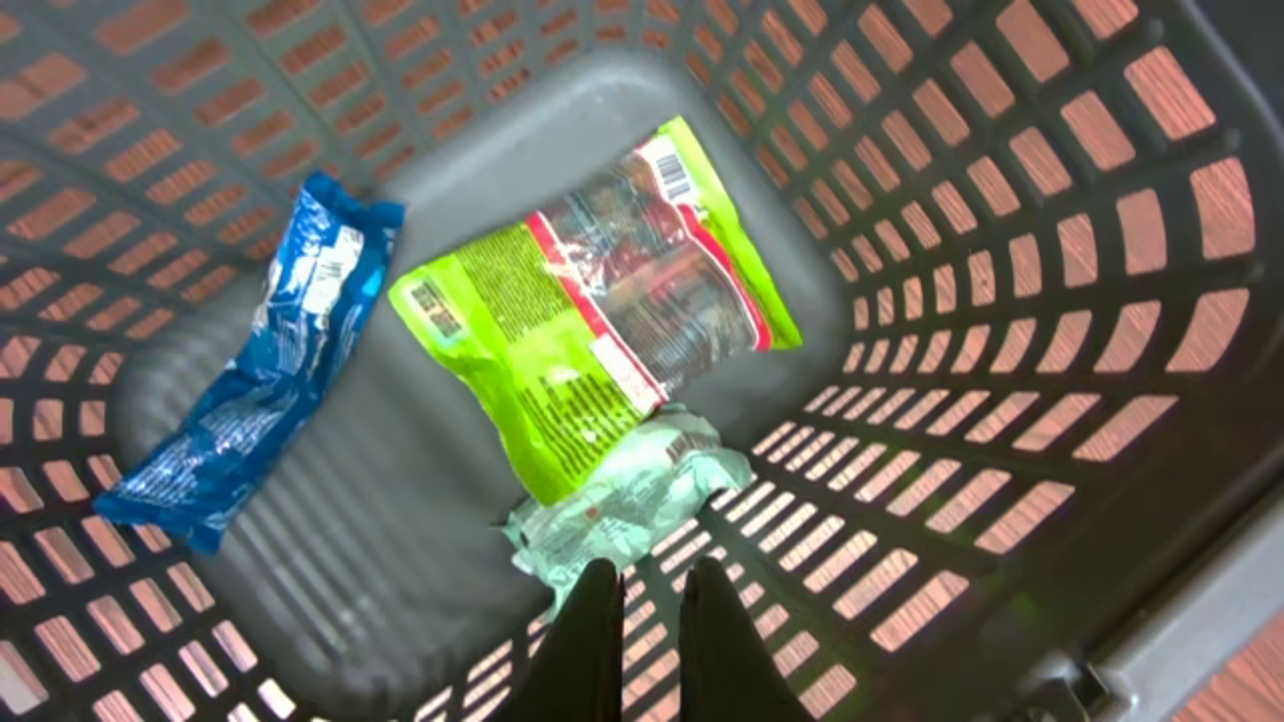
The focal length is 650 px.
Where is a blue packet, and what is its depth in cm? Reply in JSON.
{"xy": [193, 482], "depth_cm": 29.7}
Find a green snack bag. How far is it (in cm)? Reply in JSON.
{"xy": [594, 301], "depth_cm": 32.6}
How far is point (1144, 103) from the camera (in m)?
0.178
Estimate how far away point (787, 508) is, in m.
0.261
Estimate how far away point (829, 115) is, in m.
0.287
